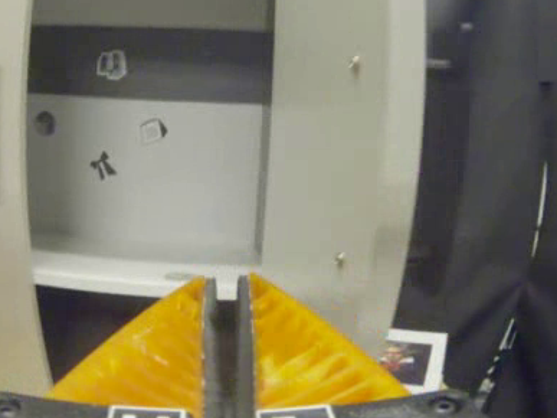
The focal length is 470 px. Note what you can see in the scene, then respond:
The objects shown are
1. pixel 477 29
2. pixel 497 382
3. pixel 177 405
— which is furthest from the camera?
pixel 497 382

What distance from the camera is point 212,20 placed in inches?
21.67

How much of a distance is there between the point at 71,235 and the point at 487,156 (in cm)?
81.9

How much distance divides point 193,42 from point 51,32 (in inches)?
8.07

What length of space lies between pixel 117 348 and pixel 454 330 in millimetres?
1130

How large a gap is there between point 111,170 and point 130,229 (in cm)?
10.1

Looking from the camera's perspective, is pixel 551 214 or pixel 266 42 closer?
pixel 266 42

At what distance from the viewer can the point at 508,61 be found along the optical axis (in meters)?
0.87

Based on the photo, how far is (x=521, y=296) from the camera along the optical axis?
1041mm

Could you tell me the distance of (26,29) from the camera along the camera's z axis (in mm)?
306

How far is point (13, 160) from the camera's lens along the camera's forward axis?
337mm

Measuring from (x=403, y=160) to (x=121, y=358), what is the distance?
0.315ft

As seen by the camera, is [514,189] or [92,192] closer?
[92,192]

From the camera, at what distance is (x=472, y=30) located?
84.5cm

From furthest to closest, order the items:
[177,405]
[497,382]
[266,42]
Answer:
1. [497,382]
2. [266,42]
3. [177,405]

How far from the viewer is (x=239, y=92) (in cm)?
58.9

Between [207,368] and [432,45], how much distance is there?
2.997 ft

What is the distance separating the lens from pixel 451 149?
0.91m

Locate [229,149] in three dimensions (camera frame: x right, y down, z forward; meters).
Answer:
(-0.066, -0.091, 0.615)

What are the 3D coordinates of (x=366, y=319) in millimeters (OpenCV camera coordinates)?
(29, 42, 147)

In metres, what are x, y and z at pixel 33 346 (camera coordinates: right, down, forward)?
(-0.233, 0.172, 0.403)

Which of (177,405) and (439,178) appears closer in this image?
(177,405)

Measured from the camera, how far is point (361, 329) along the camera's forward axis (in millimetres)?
148
